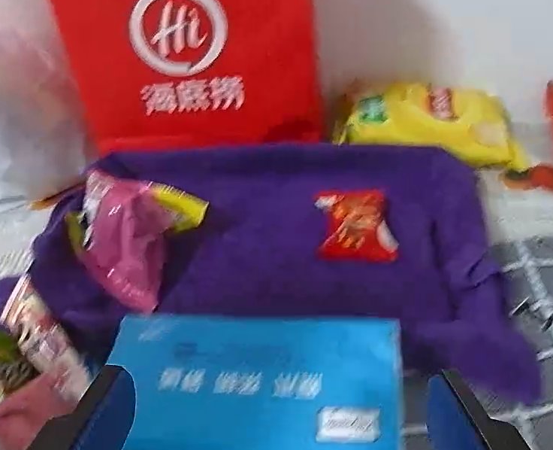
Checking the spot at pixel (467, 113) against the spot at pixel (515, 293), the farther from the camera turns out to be the spot at pixel (467, 113).
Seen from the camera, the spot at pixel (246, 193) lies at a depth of 42 cm.
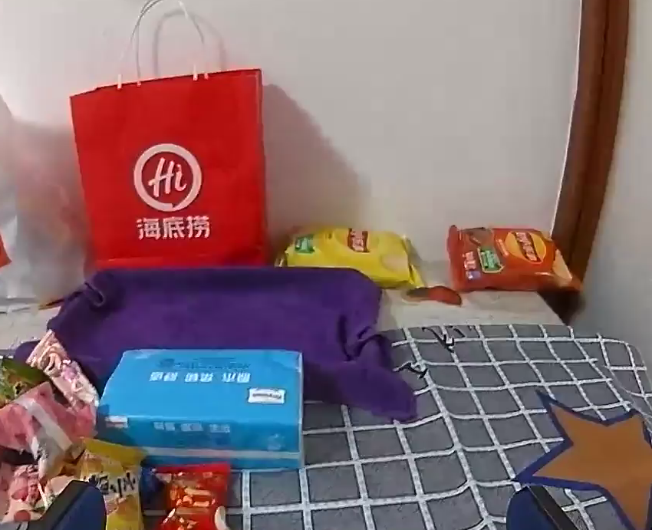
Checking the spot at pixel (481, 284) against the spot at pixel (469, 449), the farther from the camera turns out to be the spot at pixel (481, 284).
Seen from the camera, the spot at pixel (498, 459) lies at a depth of 34 cm.
